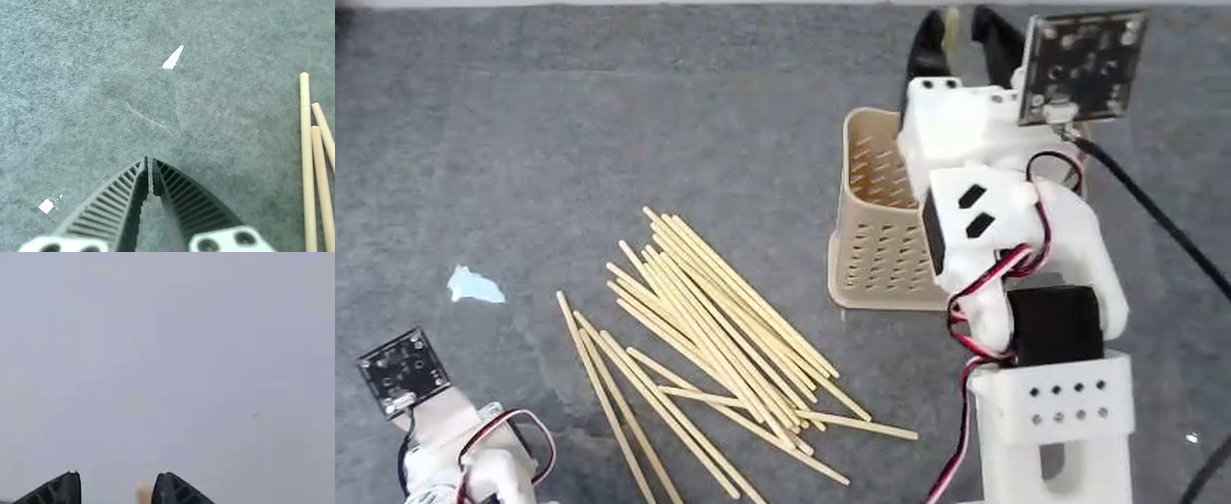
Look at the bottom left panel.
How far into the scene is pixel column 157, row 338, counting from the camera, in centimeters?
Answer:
42.0 centimeters
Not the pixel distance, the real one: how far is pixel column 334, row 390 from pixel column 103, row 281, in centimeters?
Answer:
22.8 centimeters
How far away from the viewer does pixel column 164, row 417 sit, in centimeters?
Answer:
45.7 centimeters
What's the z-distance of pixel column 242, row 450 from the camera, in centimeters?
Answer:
47.0 centimeters
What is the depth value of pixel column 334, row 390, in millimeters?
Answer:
437 millimeters
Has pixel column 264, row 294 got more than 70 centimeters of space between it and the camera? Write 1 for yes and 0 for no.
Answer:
0
